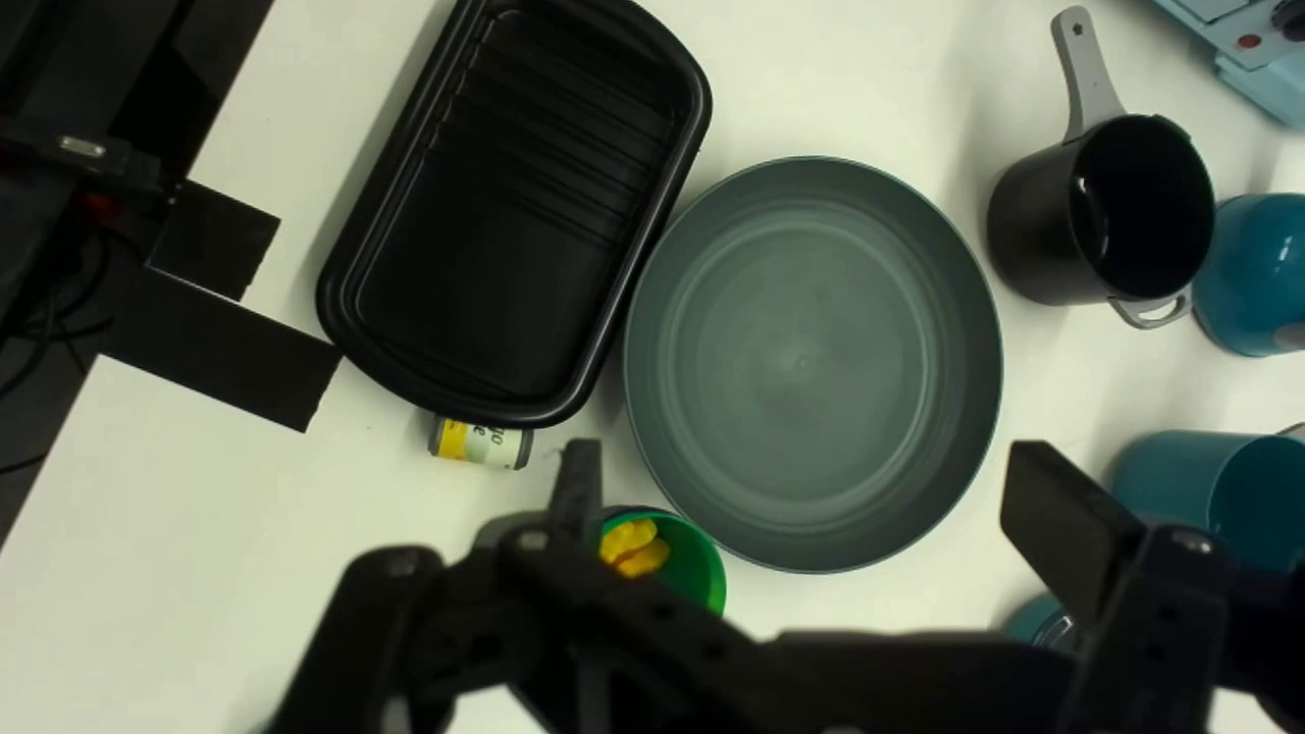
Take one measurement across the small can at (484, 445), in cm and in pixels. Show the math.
Real size: about 5.4 cm
Endpoints: (430, 437), (530, 452)
Size in the image = sqrt((530 - 430)^2 + (452 - 437)^2) = 101 px
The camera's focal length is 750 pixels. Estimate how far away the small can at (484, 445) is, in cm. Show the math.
Distance from the camera = focal length * real size / size in the image = 750 * 5.4 / 101 = 40.1 cm
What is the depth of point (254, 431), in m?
0.398
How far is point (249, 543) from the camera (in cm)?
39.7
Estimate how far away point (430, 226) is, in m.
0.421
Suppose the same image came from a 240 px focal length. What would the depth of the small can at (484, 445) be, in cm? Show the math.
Distance from the camera = focal length * real size / size in the image = 240 * 5.4 / 101 = 12.8 cm
